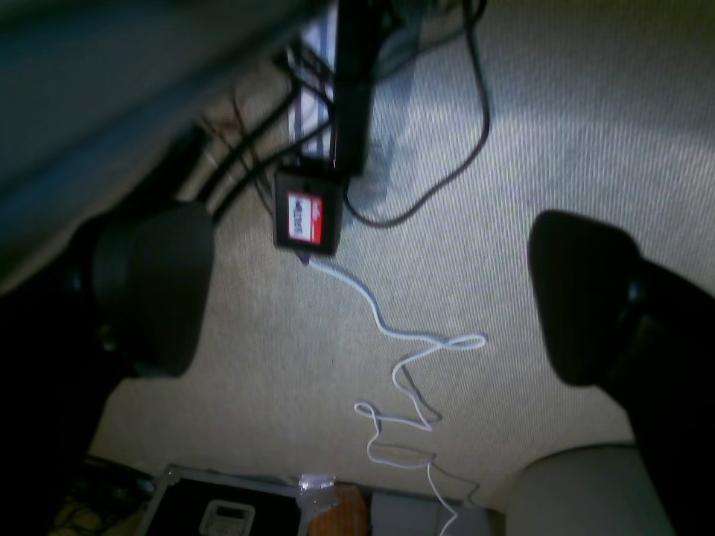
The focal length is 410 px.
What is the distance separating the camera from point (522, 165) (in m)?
0.594

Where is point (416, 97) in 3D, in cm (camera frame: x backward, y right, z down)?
(-55.5, 8.1, -23.3)

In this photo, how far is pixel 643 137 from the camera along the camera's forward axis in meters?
0.546

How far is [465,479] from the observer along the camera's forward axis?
1.194 meters

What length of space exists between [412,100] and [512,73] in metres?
0.131

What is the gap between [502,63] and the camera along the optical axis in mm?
516

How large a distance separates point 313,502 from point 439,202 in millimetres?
1110

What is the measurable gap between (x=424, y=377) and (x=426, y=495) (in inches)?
23.81

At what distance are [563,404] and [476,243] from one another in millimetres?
500

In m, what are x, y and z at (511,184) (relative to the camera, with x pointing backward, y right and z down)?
(-0.615, 0.234, -0.127)

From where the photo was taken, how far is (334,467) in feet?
4.098

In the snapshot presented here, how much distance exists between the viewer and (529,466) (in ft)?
3.599

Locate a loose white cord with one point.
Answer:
(411, 388)

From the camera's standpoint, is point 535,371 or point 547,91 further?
point 535,371

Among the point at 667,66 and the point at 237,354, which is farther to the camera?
the point at 237,354

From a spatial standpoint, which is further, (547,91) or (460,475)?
(460,475)

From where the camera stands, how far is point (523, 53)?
1.660 feet

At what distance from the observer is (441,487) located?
4.088 ft
